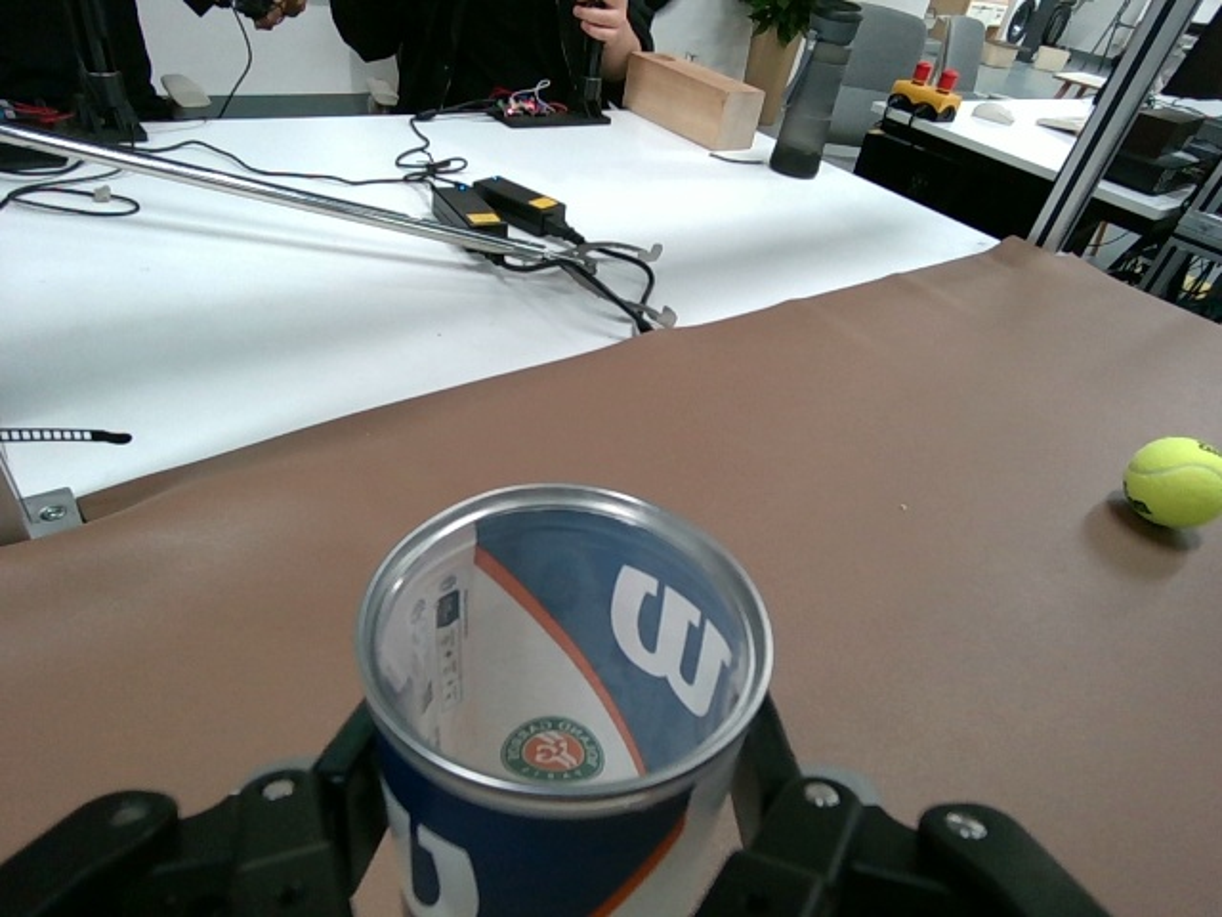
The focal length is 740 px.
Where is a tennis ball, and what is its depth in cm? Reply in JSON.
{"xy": [1173, 476], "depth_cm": 53.3}
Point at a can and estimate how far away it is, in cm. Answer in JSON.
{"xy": [566, 648], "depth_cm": 18.1}
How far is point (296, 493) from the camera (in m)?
0.43
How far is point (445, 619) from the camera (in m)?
0.17
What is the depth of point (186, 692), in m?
0.33
